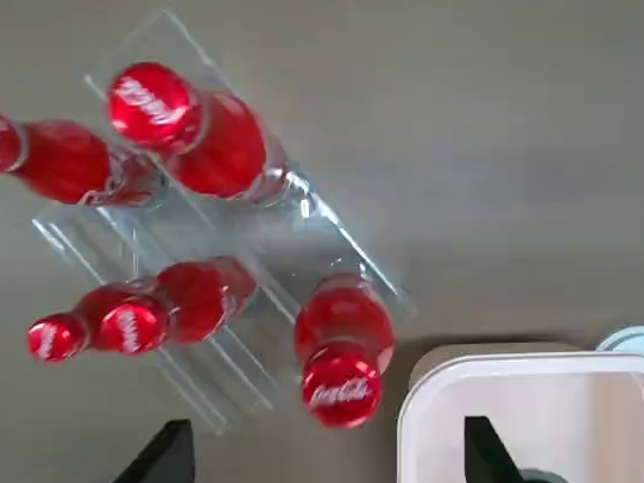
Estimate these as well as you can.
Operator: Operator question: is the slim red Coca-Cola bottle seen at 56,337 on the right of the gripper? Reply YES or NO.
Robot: NO.
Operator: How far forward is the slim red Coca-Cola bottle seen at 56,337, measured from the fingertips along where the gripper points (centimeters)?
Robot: 12.1 cm.
